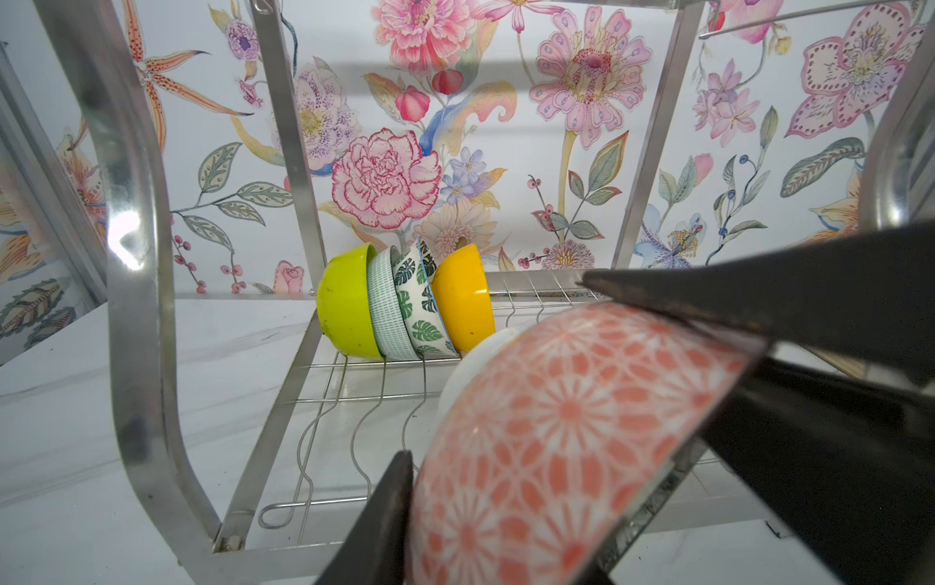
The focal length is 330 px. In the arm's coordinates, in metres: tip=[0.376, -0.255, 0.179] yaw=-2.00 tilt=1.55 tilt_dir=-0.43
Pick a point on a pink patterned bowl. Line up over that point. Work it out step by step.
Pink patterned bowl: pixel (560, 435)
Going straight down, the gripper lands at: (460, 475)
Gap right in the image ≈ 0.014 m
Gap up in the image ≈ -0.023 m (measured parallel to the ground, though from here the point appears above the landing spot)
Image right, in the arm's axes = (cos(yaw), sin(yaw)) = (cos(-2.00), sin(-2.00)) = (-0.416, -0.909)
Image up, in the arm's axes = (-sin(yaw), cos(yaw)) = (0.909, -0.416)
Move = gap right × image right + gap up × image up = 0.014 × (-0.416, -0.909) + (-0.023) × (0.909, -0.416) = (-0.027, -0.003) m
Target = tip + move = (0.376, -0.255) + (-0.027, -0.003) = (0.349, -0.258) m
Distance to move = √((-0.027)² + (-0.003)²) = 0.027 m
Lined up before the move (within 0.02 m)? 0.027 ≥ 0.02, so no
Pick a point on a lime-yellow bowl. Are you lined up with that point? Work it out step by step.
Lime-yellow bowl: pixel (342, 301)
Going straight down, the gripper lands at: (460, 475)
Gap right in the image ≈ -0.099 m
Gap up in the image ≈ 0.187 m
Image right, in the arm's axes = (cos(yaw), sin(yaw)) = (cos(-2.00), sin(-2.00)) = (-0.416, -0.909)
Image up, in the arm's axes = (-sin(yaw), cos(yaw)) = (0.909, -0.416)
Move = gap right × image right + gap up × image up = -0.099 × (-0.416, -0.909) + 0.187 × (0.909, -0.416) = (0.211, 0.012) m
Target = tip + move = (0.376, -0.255) + (0.211, 0.012) = (0.587, -0.243) m
Distance to move = √(0.211² + 0.012²) = 0.211 m
Lined up (within 0.02 m)? 0.211 ≥ 0.02, so no
